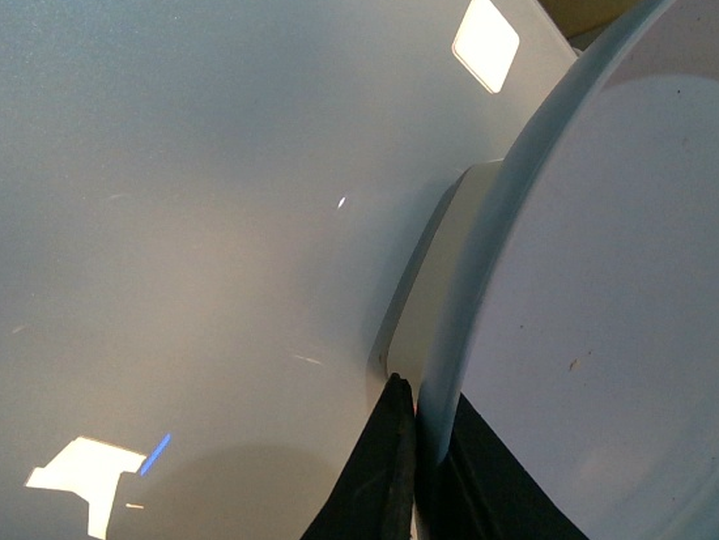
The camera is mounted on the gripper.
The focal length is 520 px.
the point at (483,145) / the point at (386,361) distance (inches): 9.5
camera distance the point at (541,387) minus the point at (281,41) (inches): -11.0
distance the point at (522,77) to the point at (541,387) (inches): 20.2
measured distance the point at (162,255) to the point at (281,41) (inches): 7.5
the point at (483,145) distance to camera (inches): 20.8
